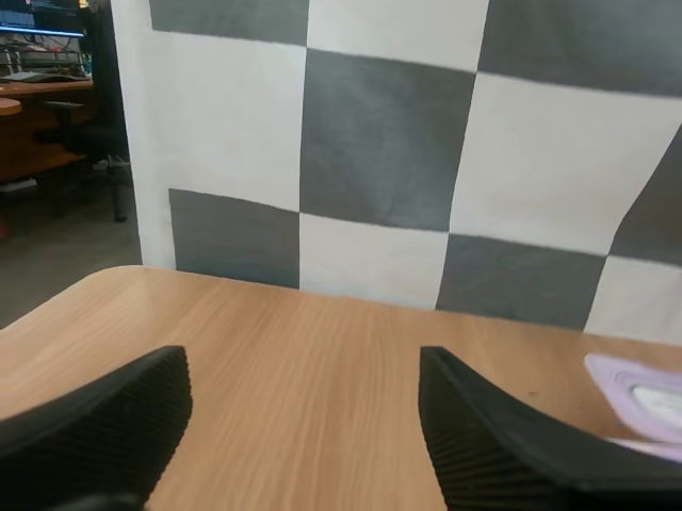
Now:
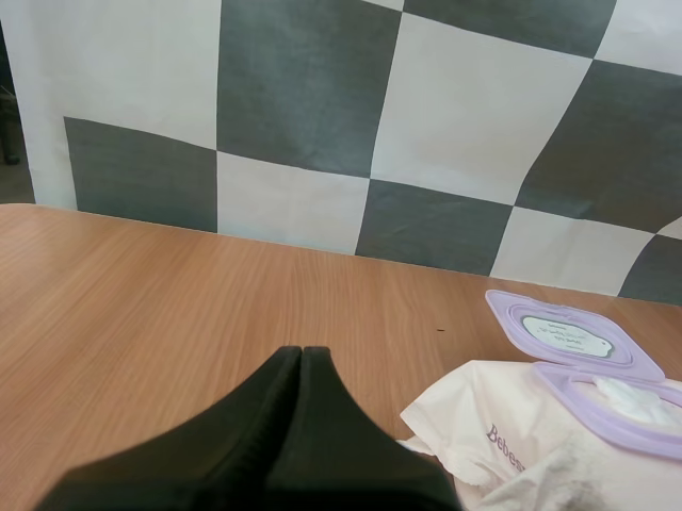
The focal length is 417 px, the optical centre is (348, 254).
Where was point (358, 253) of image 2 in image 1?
[438, 308]
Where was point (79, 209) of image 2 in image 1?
[177, 269]
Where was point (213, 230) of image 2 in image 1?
[296, 286]
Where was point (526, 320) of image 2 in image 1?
[637, 392]
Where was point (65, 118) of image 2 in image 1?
[170, 190]
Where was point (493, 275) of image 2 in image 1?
[589, 330]
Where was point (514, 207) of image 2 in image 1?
[608, 257]
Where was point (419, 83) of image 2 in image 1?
[496, 138]
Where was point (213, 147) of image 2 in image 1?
[296, 209]
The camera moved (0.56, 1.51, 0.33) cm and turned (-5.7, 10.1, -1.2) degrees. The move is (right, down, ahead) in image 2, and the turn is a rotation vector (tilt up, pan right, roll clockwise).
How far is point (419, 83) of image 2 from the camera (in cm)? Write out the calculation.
Same point in image 1: (496, 138)
Lens distortion: small
With the camera's turn undone = (496, 138) rotated by (5.7, -10.1, 1.2) degrees = (423, 101)
Disparity in y = 101 - 83 = 18 px
Pixels from centre = 101 - 254 = -153 px
Depth = (focal length * move down - pixels from centre * move ahead) / disparity = (417 * 1.51 - (-153) * 0.33) / 18 = (629.67 - (-50.49)) / 18 = 680.16 / 18 = 37.8 cm
